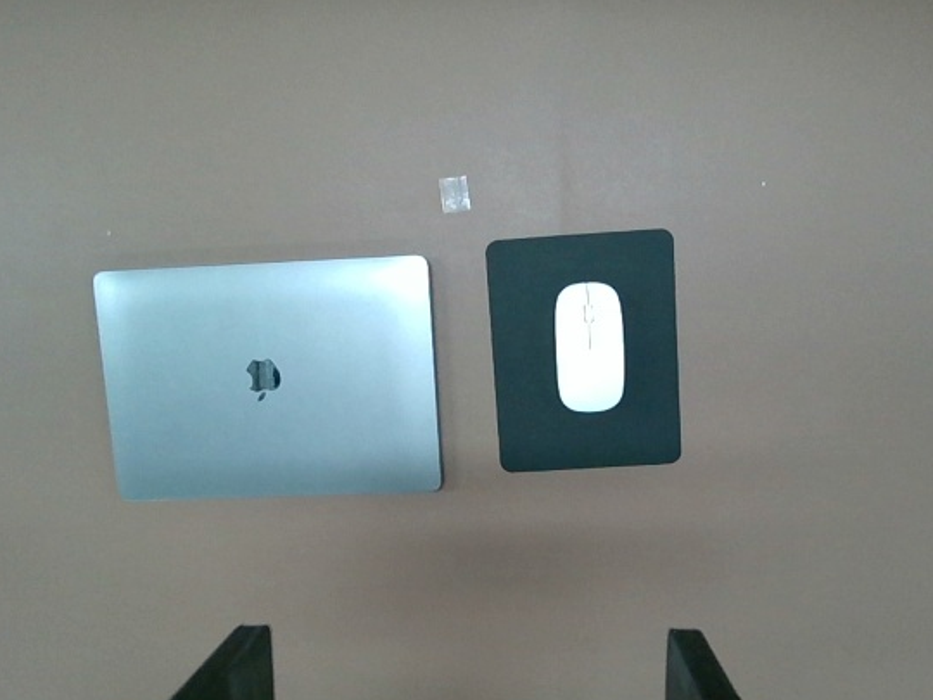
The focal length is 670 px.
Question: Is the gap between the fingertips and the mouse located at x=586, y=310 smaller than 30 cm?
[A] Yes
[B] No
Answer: B

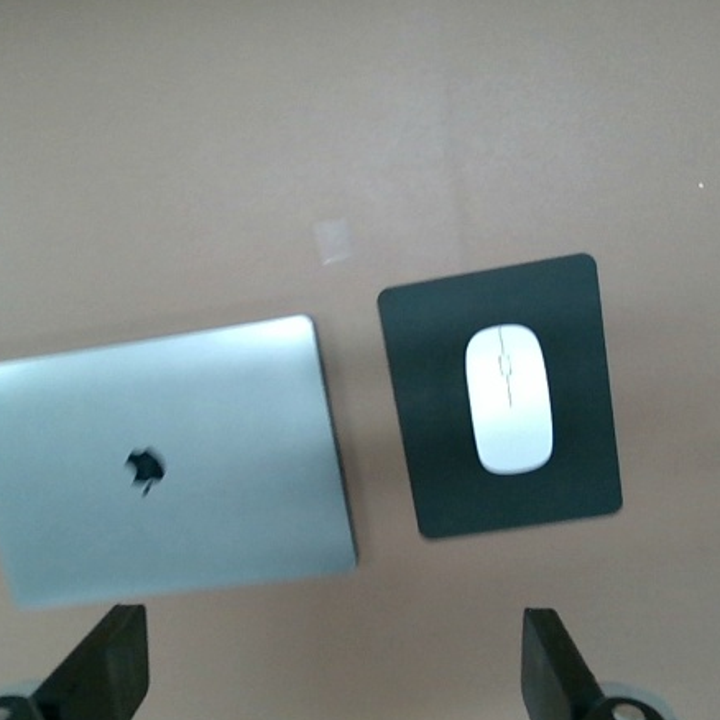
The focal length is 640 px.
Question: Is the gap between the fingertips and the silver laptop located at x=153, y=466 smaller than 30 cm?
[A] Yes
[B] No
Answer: B

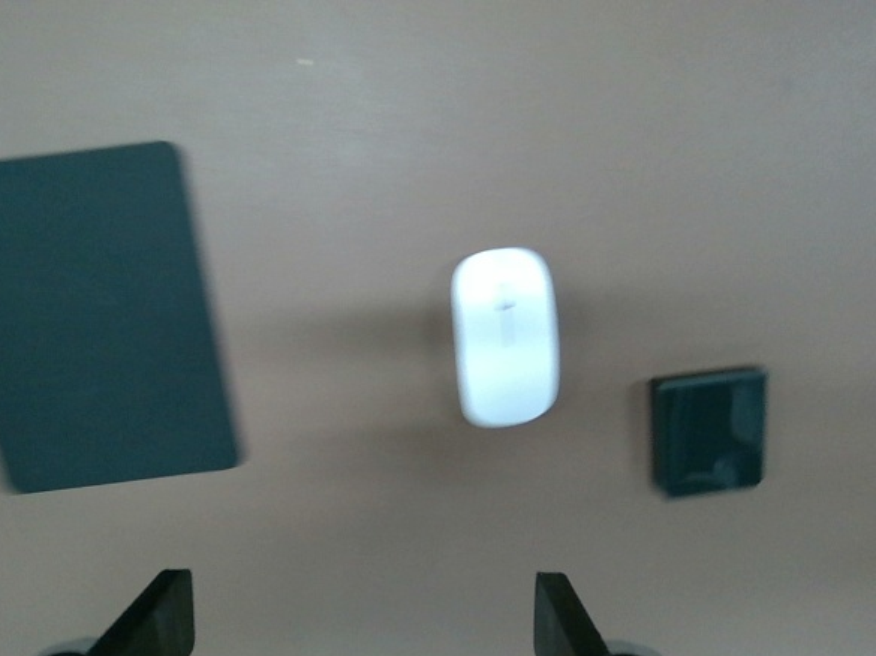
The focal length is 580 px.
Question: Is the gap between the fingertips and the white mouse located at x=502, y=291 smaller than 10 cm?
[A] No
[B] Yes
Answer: A

